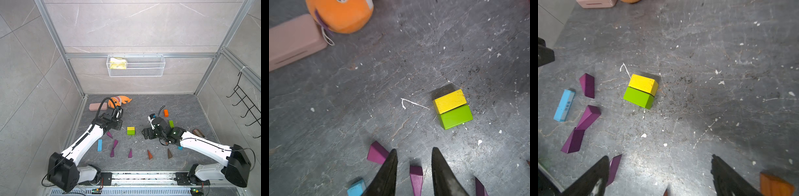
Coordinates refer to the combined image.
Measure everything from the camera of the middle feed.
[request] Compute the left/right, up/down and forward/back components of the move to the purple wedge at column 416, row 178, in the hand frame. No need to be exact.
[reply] 0 inches right, 5 inches down, 2 inches forward
